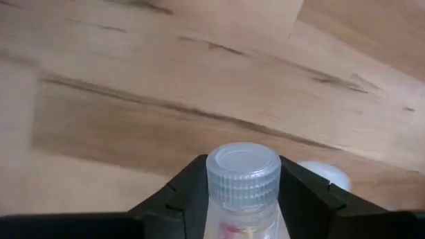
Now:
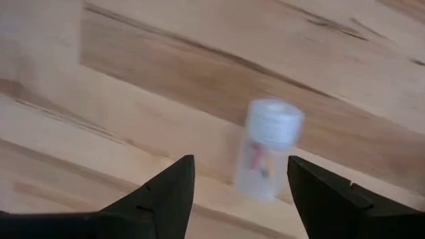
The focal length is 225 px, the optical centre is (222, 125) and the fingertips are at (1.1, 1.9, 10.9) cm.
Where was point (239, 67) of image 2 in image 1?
[245, 131]
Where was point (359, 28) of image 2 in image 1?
[360, 82]
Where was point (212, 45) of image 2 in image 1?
[212, 112]
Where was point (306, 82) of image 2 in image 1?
[312, 138]
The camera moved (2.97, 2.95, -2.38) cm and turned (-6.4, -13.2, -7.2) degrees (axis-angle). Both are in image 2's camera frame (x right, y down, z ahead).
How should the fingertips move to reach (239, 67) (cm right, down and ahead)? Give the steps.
Match in image 1: (245, 131)
Lens distortion: small
With the camera's turn undone = (245, 131) rotated by (6.4, 13.2, 7.2) degrees = (300, 112)
Shift in x = 300 - 239 = 61 px
Pixels from centre = 300 - 222 = 78 px
Depth = (focal length * move right - pixels from centre * move ahead) / shift = (225 * 2.97 - 78 * (-2.38)) / 61 = (668.25 - (-185.64)) / 61 = 853.89 / 61 = 14.0 cm
Right of the camera = (x - centre x) * depth / focal length = (239 - 222) * 14.0 / 225 = 1.1 cm
Down from the camera = (y - centre y) * depth / focal length = (67 - 125) * 14.0 / 225 = -3.6 cm
From the fingertips = (right, down, depth) - fingertips = (1.1, -3.6, 14.0) - (1.1, 1.9, 10.9) = (0.0, -5.5, 3.1) cm
Between the fingers? no
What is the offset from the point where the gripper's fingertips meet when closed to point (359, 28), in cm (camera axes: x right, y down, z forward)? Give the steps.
Match in image 1: (360, 82)
Lens distortion: small
With the camera's turn undone = (360, 82) rotated by (6.4, 13.2, 7.2) degrees = (458, 69)
Shift in x = 458 - 359 = 99 px
Pixels from centre = 458 - 222 = 236 px
Depth = (focal length * move right - pixels from centre * move ahead) / shift = (225 * 2.97 - 236 * (-2.38)) / 99 = (668.25 - (-561.68)) / 99 = 1229.93 / 99 = 12.4 cm
Right of the camera ≈ 7.7 cm
Down from the camera ≈ -5.4 cm
From the fingertips = (right, down, depth) - fingertips = (7.7, -5.4, 12.4) - (1.1, 1.9, 10.9) = (6.6, -7.3, 1.5) cm
Between the fingers? no
